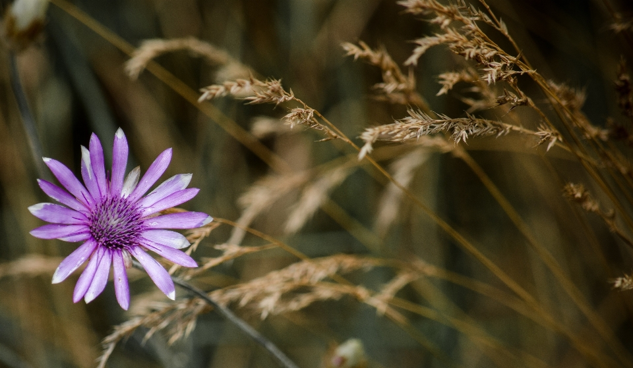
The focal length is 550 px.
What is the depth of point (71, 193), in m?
0.114
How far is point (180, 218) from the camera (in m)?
0.114
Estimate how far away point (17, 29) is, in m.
0.146
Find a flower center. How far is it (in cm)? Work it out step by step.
Location: (115, 223)
Edges: (96, 204), (136, 243)
Size in pixels = sqrt((136 - 96)**2 + (243 - 204)**2) = 56 px
Actual size ~ 1.2 cm
Depth = focal length * actual size / size in pixels = 550 * 1.2 / 56 = 11.8 cm
